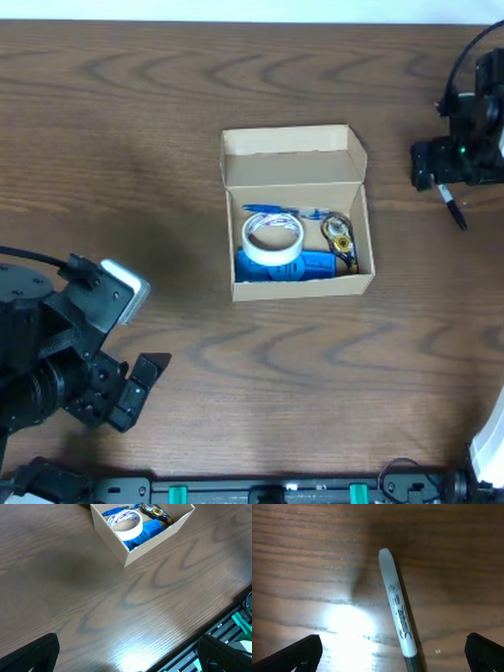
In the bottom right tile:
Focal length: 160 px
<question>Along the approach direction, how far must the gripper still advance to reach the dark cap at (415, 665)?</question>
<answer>0.023 metres ahead.</answer>
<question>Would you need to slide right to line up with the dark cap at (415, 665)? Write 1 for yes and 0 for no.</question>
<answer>1</answer>
